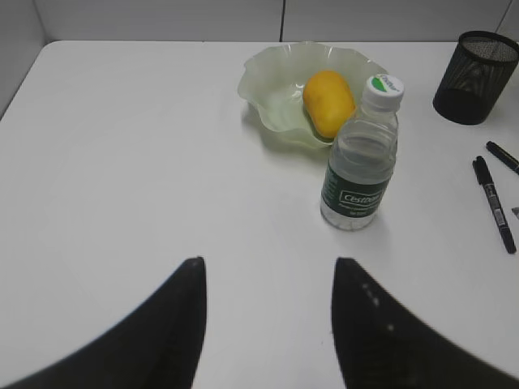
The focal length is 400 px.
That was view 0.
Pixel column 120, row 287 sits 0.372 metres from the camera.
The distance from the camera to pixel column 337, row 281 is 0.109 metres.
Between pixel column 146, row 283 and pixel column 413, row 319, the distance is 0.330 metres.
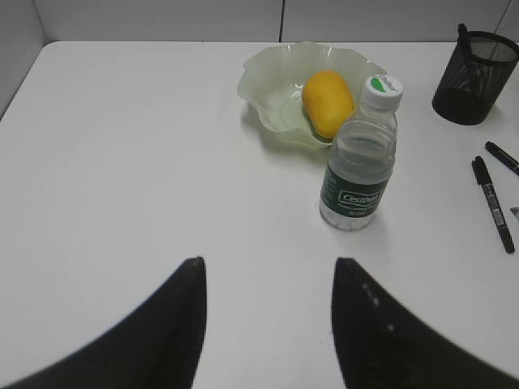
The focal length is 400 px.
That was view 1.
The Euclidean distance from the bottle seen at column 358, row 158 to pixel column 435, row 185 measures 0.180 metres.
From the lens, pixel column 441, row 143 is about 0.537 metres away.
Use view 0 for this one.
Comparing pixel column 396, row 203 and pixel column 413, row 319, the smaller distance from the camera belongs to pixel column 413, row 319.
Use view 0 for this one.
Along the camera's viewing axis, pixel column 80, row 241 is 0.404 metres out.
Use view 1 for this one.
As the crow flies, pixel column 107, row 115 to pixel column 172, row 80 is 0.117 metres.
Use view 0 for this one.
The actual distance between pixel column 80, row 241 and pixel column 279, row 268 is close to 0.201 metres.
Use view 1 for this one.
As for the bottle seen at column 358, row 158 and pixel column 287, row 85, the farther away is pixel column 287, row 85.
